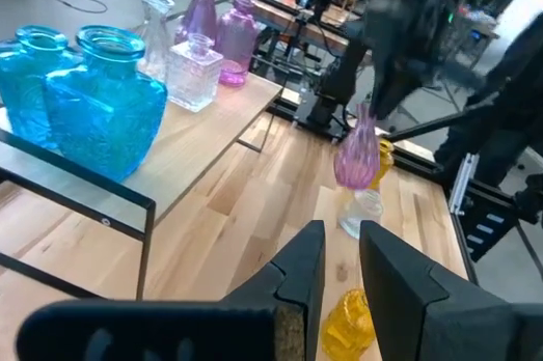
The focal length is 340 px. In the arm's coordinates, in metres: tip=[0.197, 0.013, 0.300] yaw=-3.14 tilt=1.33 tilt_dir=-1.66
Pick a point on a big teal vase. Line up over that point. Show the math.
Big teal vase: pixel (104, 100)
Where the gripper would land: below the image
Gap right in the image ~ -0.154 m
Gap up in the image ~ 0.159 m
Image right, in the arm's axes = (cos(yaw), sin(yaw)) = (cos(-3.14), sin(-3.14)) = (-1.000, -0.002)
Image up, in the arm's axes = (-sin(yaw), cos(yaw)) = (0.002, -1.000)
Move = gap right * image right + gap up * image up = -0.154 * (-1.000, -0.002) + 0.159 * (0.002, -1.000) = (0.154, -0.159) m
New position = tip + move = (0.197, 0.013) + (0.154, -0.159) = (0.351, -0.146) m
Distance to move = sqrt(0.154**2 + (-0.159)**2) = 0.221 m
Lined up before moving (within 0.02 m)? 0.221 >= 0.02, so no
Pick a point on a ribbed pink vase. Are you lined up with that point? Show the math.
Ribbed pink vase: pixel (358, 157)
Where the gripper would land: below the image
Gap right in the image ~ 0.088 m
Gap up in the image ~ 0.283 m
Image right, in the arm's axes = (cos(yaw), sin(yaw)) = (cos(-3.14), sin(-3.14)) = (-1.000, -0.002)
Image up, in the arm's axes = (-sin(yaw), cos(yaw)) = (0.002, -1.000)
Move = gap right * image right + gap up * image up = 0.088 * (-1.000, -0.002) + 0.283 * (0.002, -1.000) = (-0.087, -0.283) m
New position = tip + move = (0.197, 0.013) + (-0.087, -0.283) = (0.110, -0.270) m
Distance to move = sqrt((-0.087)**2 + (-0.283)**2) = 0.296 m
Lined up (within 0.02 m)? 0.296 >= 0.02, so no
